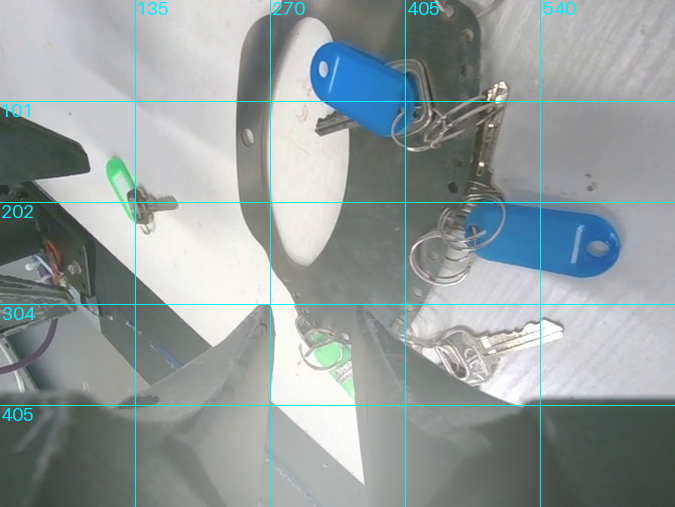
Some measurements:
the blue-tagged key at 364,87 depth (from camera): 6.4 inches
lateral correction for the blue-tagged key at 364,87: right
